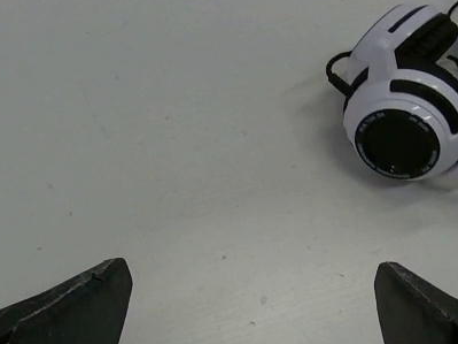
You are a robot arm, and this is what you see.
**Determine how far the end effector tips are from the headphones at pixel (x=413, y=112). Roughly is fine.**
9 inches

